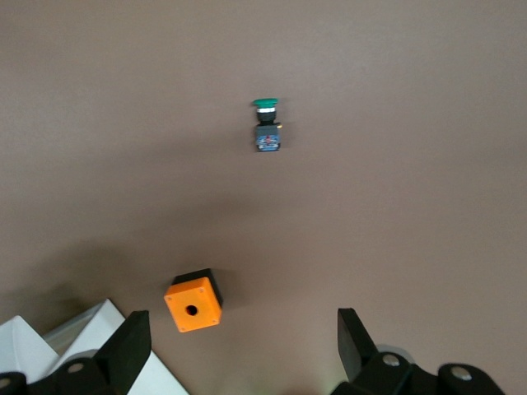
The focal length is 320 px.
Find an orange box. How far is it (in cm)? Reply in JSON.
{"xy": [193, 298], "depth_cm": 54.1}
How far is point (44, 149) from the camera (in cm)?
52.8
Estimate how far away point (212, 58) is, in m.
0.476
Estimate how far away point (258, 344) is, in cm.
64.2
